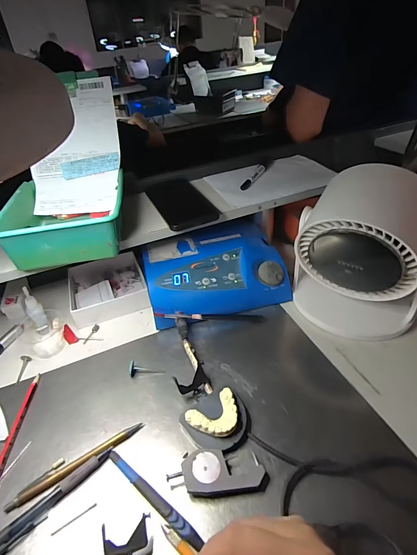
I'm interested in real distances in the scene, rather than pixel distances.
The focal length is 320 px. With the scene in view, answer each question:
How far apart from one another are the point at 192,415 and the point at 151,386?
8.1 cm

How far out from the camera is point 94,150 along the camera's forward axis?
0.496 metres

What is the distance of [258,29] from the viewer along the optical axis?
172.7 cm

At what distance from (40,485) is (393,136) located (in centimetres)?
85.9

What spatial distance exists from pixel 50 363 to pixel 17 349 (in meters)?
0.055

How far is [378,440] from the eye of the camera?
37.3 centimetres

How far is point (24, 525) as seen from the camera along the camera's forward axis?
1.017 ft

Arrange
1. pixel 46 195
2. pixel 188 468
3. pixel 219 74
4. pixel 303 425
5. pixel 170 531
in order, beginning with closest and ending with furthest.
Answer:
pixel 170 531, pixel 188 468, pixel 303 425, pixel 46 195, pixel 219 74

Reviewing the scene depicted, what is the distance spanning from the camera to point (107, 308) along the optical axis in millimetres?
527

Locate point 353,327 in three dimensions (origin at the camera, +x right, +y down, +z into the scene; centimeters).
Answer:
(21.0, 7.0, 49.3)

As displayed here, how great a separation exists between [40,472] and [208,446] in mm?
179

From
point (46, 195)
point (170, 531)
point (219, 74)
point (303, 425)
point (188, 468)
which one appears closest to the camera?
point (170, 531)

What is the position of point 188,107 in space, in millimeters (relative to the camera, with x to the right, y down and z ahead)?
(-119, -1017, 1826)

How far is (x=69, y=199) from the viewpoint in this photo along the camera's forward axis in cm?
51.0

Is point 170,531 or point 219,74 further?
point 219,74

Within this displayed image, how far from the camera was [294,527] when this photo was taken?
0.212m

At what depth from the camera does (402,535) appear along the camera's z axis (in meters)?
0.319

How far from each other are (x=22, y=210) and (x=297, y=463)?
478mm

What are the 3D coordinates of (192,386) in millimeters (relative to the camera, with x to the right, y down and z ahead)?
(-21, 131, 407)

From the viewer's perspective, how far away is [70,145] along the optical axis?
486mm

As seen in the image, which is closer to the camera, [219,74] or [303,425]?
[303,425]

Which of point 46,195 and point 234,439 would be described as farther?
point 46,195

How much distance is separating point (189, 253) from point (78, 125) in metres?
0.266
